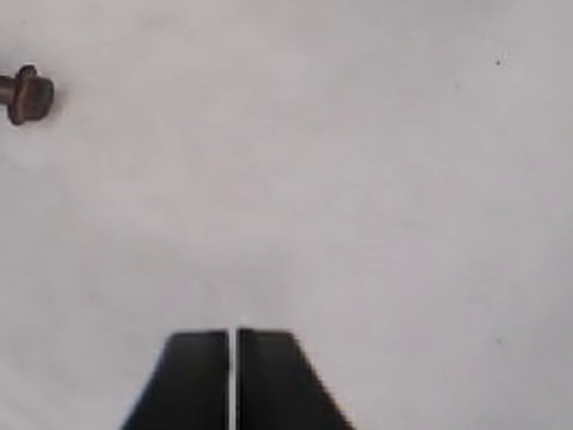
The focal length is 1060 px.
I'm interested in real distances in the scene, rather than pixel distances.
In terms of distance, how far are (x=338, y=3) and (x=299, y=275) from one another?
0.101 meters

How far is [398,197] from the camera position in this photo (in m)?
0.365

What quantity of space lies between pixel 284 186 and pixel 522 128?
8.5cm

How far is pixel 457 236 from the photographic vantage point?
363mm

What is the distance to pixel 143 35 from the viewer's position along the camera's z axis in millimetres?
375

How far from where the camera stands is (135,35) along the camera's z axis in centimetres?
37.4

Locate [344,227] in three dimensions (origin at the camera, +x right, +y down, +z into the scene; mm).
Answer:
(19, 4, 361)

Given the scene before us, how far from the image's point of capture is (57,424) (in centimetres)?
33.9

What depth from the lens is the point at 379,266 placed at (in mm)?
358

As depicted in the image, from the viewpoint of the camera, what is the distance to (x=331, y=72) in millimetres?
376

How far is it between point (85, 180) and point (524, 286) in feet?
0.492

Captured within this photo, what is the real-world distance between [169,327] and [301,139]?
0.258 ft

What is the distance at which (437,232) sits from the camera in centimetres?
36.2

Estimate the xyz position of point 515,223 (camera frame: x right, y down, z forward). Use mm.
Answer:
(76, 2, 365)

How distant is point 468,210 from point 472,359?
49 mm

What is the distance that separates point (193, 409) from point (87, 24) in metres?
0.296

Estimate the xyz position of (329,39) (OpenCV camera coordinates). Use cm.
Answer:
(1.6, -6.3, 37.9)

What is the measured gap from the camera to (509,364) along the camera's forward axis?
1.157 ft
